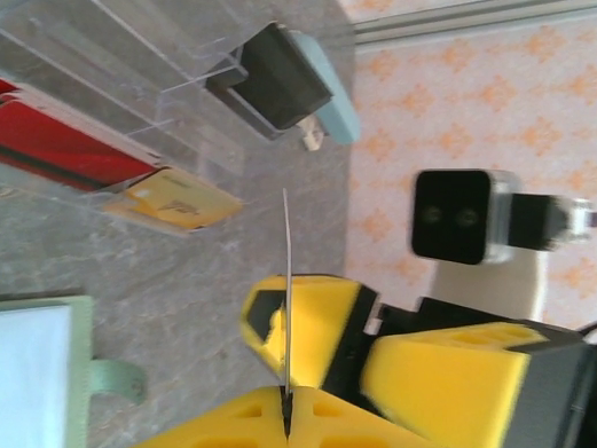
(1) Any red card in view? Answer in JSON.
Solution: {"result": true}
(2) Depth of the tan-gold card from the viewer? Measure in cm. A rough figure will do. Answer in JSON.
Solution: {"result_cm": 30}
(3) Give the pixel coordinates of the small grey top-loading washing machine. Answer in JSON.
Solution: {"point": null}
